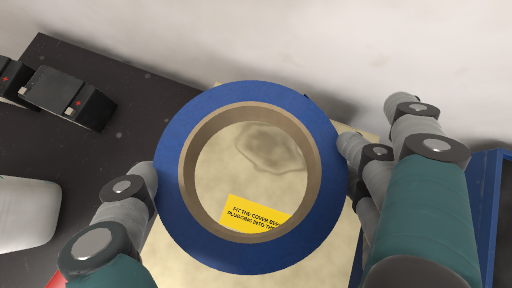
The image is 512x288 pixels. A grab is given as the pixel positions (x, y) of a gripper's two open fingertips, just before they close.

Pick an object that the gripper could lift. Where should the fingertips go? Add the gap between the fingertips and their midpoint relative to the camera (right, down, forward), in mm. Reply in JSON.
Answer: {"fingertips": [[52, 118], [80, 78]], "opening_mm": 90, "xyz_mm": [-351, -86, 437]}

